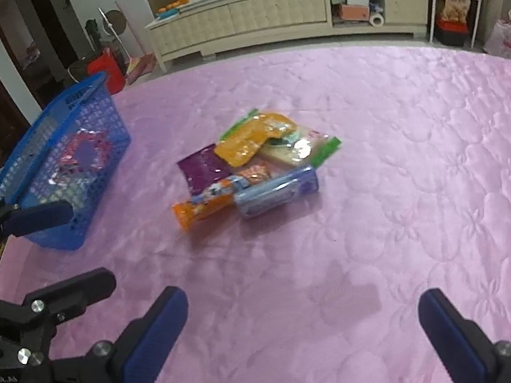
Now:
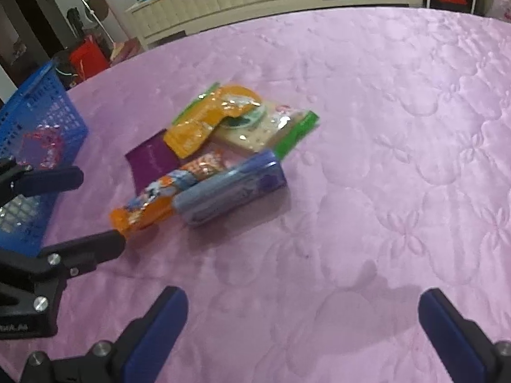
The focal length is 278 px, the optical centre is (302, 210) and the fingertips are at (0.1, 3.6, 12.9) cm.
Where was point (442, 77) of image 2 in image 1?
[437, 110]
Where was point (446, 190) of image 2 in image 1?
[435, 196]
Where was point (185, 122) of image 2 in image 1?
[232, 139]
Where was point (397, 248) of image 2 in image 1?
[399, 235]
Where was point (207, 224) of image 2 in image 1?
[257, 217]
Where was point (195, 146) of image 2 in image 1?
[245, 158]
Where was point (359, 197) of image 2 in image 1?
[371, 200]
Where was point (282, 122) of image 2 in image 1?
[313, 144]
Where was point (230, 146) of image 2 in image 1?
[272, 160]
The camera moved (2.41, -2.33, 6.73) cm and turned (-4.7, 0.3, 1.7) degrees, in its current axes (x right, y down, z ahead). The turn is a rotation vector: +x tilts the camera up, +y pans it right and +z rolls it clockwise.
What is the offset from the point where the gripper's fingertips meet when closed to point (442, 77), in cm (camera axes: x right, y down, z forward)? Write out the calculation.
Same point in image 1: (437, 110)
Lens distortion: too large to triangulate
Depth ≈ 23.7 cm
Right of the camera ≈ 14.5 cm
Down from the camera ≈ -13.8 cm
Offset = (right, down, depth) - fingertips = (14.5, -13.8, 23.7) - (0.1, 3.6, 12.9) = (14.4, -17.4, 10.8) cm
Between the fingers? no
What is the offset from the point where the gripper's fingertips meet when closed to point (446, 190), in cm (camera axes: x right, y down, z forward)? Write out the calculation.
Same point in image 1: (435, 196)
Lens distortion: significant, but it mostly cancels in the depth
Without the rotation = (435, 196) rotated by (4.7, -0.3, -1.7) degrees = (433, 169)
Disparity in y = 169 - 190 = -21 px
Pixels from centre = 169 - 210 = -41 px
Depth = (focal length * move down - pixels from centre * move ahead) / disparity = (278 * (-2.33) - (-41) * 6.73) / (-21) = (-647.74 - (-275.93)) / (-21) = -371.81 / (-21) = 17.7 cm
Right of the camera ≈ 10.2 cm
Down from the camera ≈ -1.4 cm
Offset = (right, down, depth) - fingertips = (10.2, -1.4, 17.7) - (0.1, 3.6, 12.9) = (10.1, -5.0, 4.8) cm
Between the fingers? no
